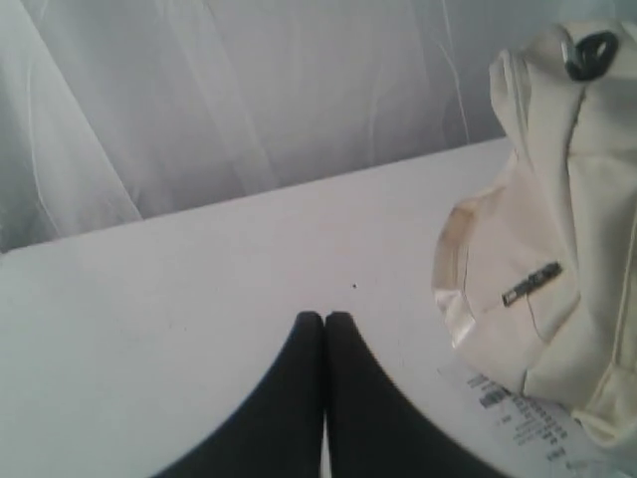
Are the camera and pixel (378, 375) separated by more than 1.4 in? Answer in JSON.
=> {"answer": true}
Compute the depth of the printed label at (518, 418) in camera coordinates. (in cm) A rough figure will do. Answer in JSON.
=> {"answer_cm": 29}
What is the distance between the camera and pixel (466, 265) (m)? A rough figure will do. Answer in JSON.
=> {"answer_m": 0.31}
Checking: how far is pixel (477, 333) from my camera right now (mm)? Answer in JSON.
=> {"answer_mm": 282}
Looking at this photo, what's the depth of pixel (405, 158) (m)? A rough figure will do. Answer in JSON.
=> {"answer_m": 0.77}
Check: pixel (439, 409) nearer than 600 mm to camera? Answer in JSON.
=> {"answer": true}
